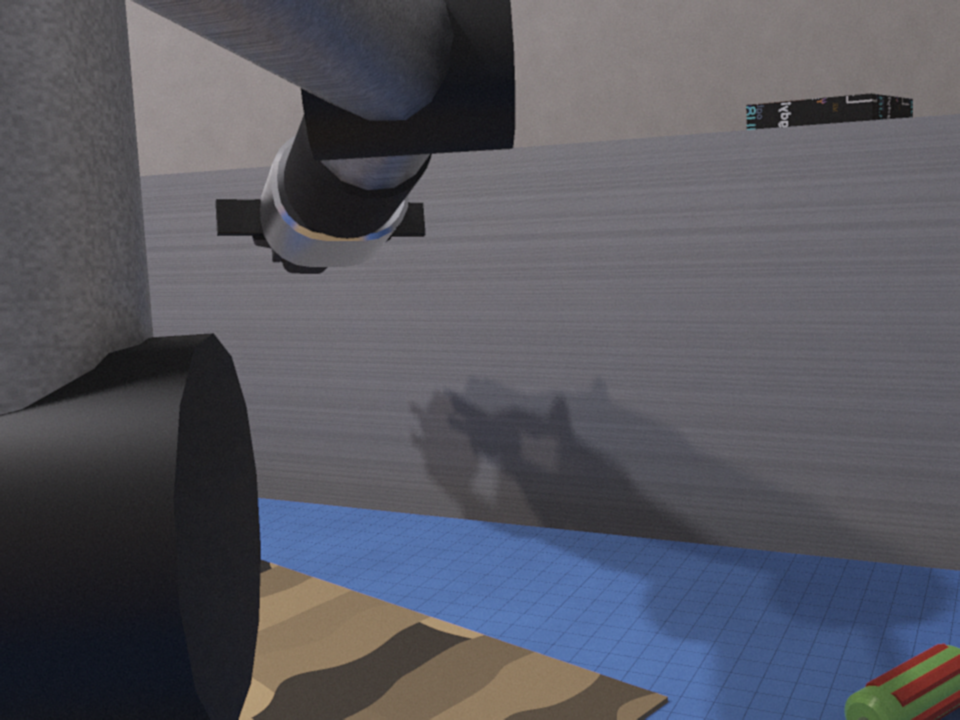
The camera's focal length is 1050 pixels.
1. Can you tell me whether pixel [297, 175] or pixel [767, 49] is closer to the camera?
pixel [297, 175]
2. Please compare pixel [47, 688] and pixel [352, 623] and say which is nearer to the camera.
pixel [47, 688]
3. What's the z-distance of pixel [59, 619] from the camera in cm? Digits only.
15.4
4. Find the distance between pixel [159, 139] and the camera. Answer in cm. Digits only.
251.1
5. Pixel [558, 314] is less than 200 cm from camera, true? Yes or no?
Yes
